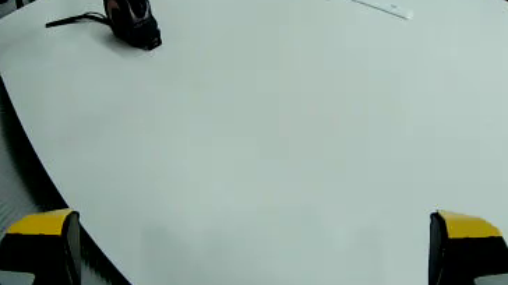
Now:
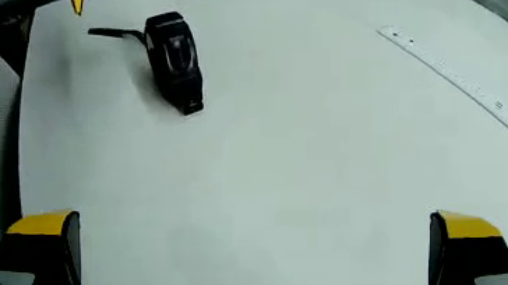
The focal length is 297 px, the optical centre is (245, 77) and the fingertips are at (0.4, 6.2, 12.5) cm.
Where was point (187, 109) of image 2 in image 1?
[150, 45]
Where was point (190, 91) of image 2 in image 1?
[150, 32]
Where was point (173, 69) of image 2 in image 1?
[135, 17]
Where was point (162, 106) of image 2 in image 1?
[128, 51]
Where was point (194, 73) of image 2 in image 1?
[150, 19]
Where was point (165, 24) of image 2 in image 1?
out of view
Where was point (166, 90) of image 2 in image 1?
[129, 38]
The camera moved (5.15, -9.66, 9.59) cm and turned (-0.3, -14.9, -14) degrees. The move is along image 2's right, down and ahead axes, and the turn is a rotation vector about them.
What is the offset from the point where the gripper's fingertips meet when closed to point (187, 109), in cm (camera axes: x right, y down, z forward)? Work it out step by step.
Same point in image 1: (150, 45)
Lens distortion: small
With the camera's turn undone = (150, 45) rotated by (0.3, 14.9, 14) degrees = (240, 33)
Shift in y = 33 - 109 = -76 px
Pixels from centre = 33 - 77 = -44 px
Depth = (focal length × move down - pixels from centre × move ahead) / shift = (297 × (-9.66) - (-44) × 9.59) / (-76) = (-2869.02 - (-421.96)) / (-76) = -2447.06 / (-76) = 32.2 cm
Right of the camera ≈ -6.5 cm
Down from the camera ≈ 3.5 cm
From the fingertips = (right, down, depth) - fingertips = (-6.5, 3.5, 32.2) - (0.4, 6.2, 12.5) = (-6.9, -2.7, 19.7) cm
Between the fingers? no
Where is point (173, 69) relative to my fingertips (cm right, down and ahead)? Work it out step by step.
Same point in image 1: (135, 17)
Lens distortion: too large to triangulate
Depth by eye ≈ 30.8 cm
Right of the camera ≈ -7.6 cm
Down from the camera ≈ -0.9 cm
From the fingertips = (right, down, depth) - fingertips = (-7.6, -0.9, 30.8) - (0.4, 6.2, 12.5) = (-8.0, -7.1, 18.3) cm
Between the fingers? no
